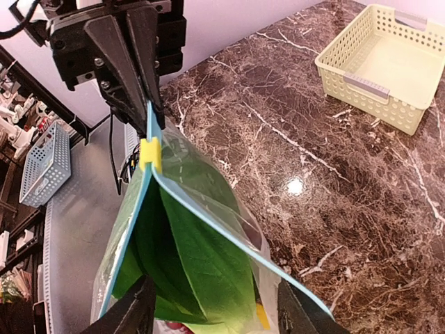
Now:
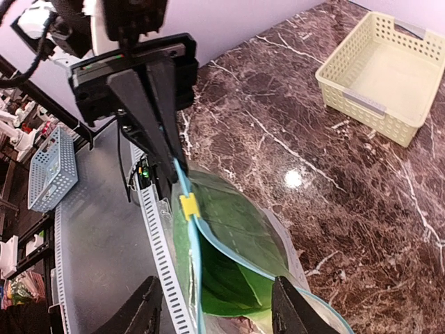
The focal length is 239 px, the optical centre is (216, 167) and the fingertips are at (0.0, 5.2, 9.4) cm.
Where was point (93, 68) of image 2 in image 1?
[72, 17]
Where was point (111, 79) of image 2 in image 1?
[88, 24]
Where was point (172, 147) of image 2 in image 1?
[147, 88]
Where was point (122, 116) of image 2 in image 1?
[99, 68]
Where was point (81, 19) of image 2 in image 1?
out of view
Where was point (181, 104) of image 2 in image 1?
[167, 66]
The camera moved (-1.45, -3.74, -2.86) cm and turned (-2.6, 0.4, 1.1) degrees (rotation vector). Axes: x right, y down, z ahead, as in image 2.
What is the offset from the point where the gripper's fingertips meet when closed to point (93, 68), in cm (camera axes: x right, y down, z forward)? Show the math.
Same point in image 1: (72, 17)
Lens distortion: too large to triangulate
Estimated depth ≈ 13.9 cm
Right of the camera ≈ -8.4 cm
Down from the camera ≈ -6.8 cm
Offset = (right, down, depth) - fingertips = (-8.4, -6.8, 13.9) - (0.0, 5.2, 9.4) = (-8.4, -12.0, 4.5) cm
Is that point where the fingertips would close? no
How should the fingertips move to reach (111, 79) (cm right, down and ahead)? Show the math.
Same point in image 1: (88, 24)
Lens distortion: too large to triangulate
Estimated depth ≈ 13.7 cm
Right of the camera ≈ -6.7 cm
Down from the camera ≈ -5.7 cm
Offset = (right, down, depth) - fingertips = (-6.7, -5.7, 13.7) - (0.0, 5.2, 9.4) = (-6.7, -10.9, 4.3) cm
Is that point where the fingertips would close? no
